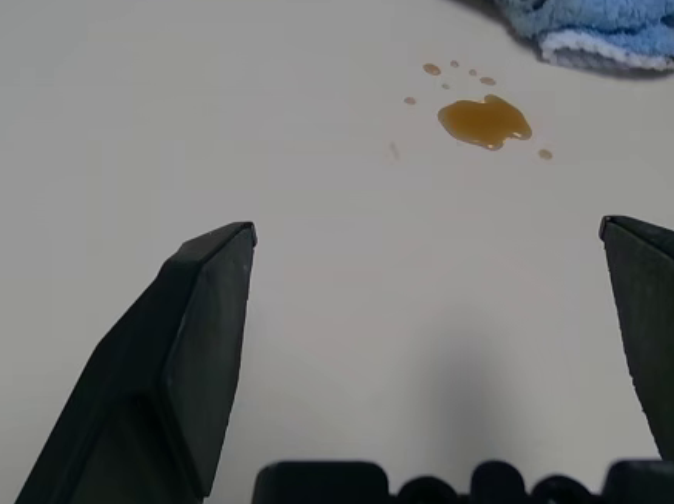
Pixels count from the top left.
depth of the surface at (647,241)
100 mm
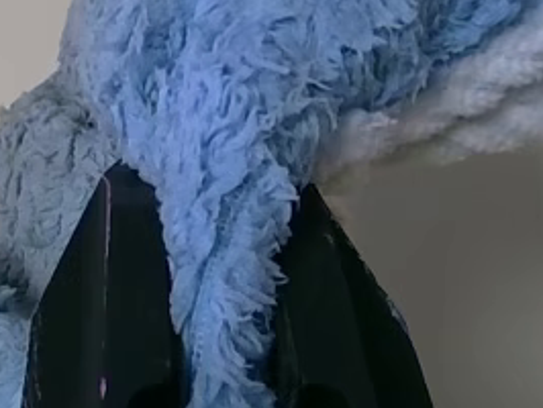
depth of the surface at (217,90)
94 mm
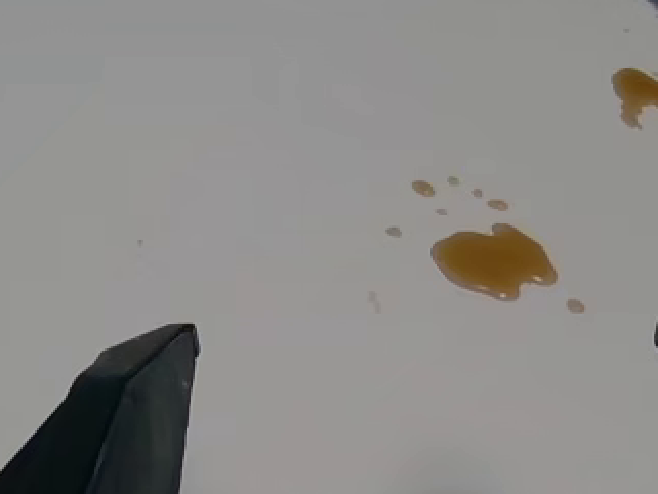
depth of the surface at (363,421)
207 mm
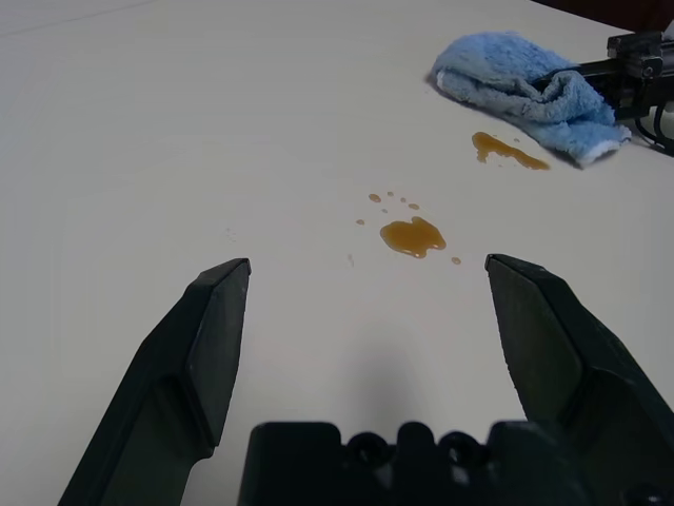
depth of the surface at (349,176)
292 mm
